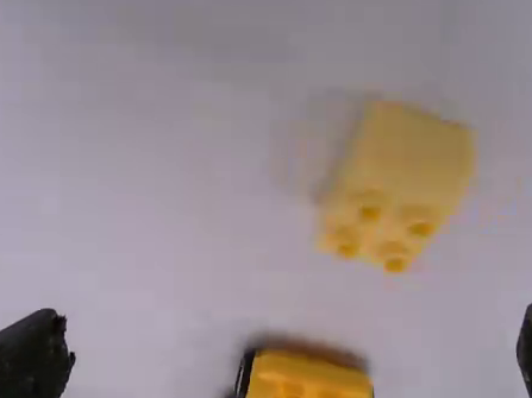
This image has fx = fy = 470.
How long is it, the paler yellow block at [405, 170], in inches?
1.9
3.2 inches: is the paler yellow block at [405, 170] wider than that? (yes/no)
No
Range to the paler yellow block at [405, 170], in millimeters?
127
